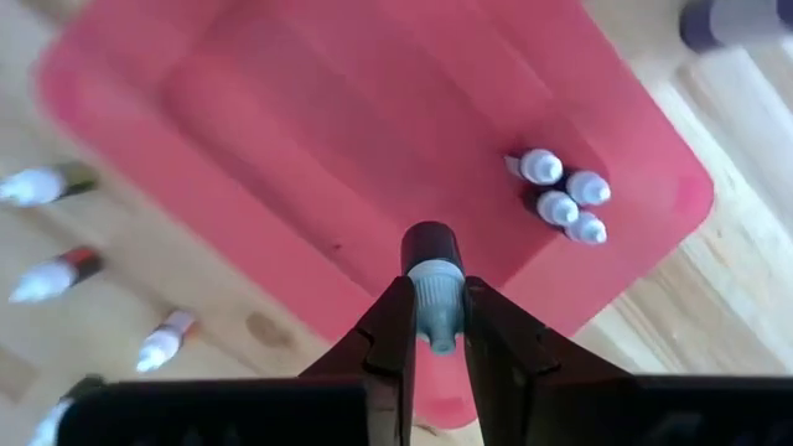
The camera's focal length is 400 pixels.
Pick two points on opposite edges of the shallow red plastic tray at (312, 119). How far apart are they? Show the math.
Real span ≈ 26.7 cm
Edges: (119, 170), (703, 170)
Apparent span = 703 - 119 = 584 px
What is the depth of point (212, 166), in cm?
23.5
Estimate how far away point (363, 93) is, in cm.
23.1
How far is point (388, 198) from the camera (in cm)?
24.8
